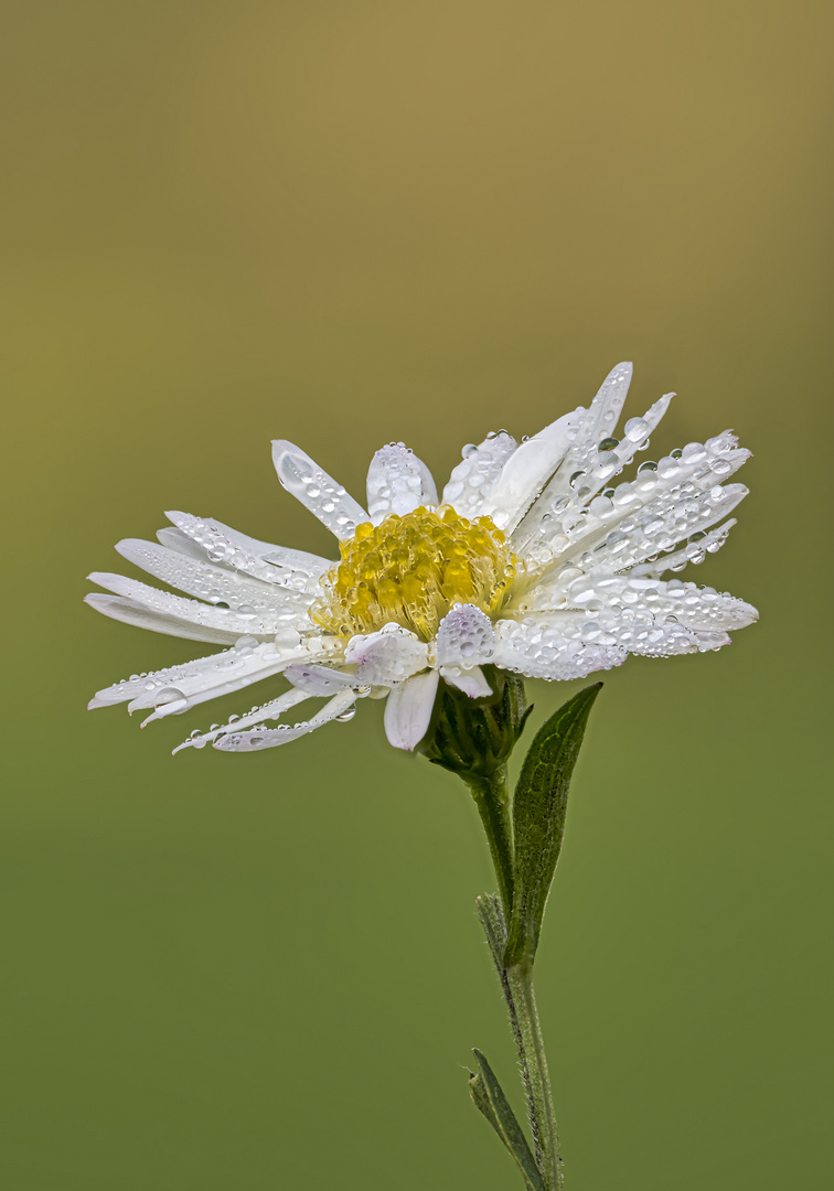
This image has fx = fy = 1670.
Operator: I need the actual distance from the white daisy petal at (638,603) to the wet petal at (194,611), not the on-screen one. Give it in inches. Digits only.
Robot: 0.7
Operator: I want to know how far the daisy flower at (440,578) is from the camera. Give it in inches. Digits only.
Robot: 2.4
Operator: I want to know how far the green leaf at (542,818) is from the camera. Give it in inches. Digits only.
Robot: 2.2
Operator: What depth does the camera see the white daisy petal at (638,603) at? Give it in inches. Digits only.
Robot: 2.2
Operator: Measure the daisy flower at (440,578) to the green leaf at (542,818), straight line. Give it in inches. Digits only.
Robot: 0.4
